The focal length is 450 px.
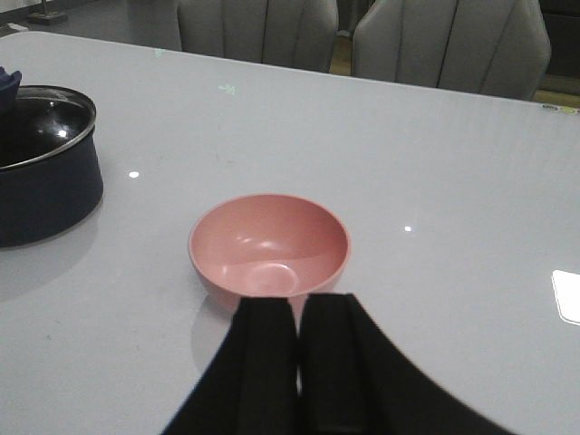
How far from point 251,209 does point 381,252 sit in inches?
5.49

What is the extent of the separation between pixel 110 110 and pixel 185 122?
0.127 m

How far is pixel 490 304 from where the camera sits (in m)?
0.399

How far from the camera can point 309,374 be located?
0.087 metres

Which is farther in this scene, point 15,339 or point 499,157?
point 499,157

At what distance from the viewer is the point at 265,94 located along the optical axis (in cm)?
77.6

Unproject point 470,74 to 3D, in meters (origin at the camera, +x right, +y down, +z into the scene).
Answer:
(0.484, -0.348, 1.188)

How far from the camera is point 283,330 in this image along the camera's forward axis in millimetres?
96

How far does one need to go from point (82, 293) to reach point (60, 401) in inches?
4.01

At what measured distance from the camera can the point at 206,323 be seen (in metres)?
0.366

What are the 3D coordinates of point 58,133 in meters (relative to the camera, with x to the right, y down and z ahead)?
(-0.248, -0.079, 0.486)

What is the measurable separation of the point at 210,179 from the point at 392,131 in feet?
0.974

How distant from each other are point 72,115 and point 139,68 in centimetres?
39.6

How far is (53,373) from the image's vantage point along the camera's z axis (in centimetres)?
32.3

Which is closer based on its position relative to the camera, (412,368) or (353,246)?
(412,368)

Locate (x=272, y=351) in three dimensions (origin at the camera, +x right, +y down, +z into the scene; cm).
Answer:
(-0.3, 2.9, 8.9)

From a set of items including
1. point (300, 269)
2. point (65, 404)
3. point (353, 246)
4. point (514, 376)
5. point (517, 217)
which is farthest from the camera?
point (517, 217)

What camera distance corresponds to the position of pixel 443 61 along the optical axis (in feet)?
4.014

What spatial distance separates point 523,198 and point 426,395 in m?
0.538

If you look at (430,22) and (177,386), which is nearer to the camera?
(177,386)

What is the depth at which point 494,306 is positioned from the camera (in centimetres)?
39.6

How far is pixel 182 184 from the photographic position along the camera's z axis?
21.00 inches

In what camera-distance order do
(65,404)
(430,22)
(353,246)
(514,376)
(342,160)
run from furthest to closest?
(430,22)
(342,160)
(353,246)
(514,376)
(65,404)
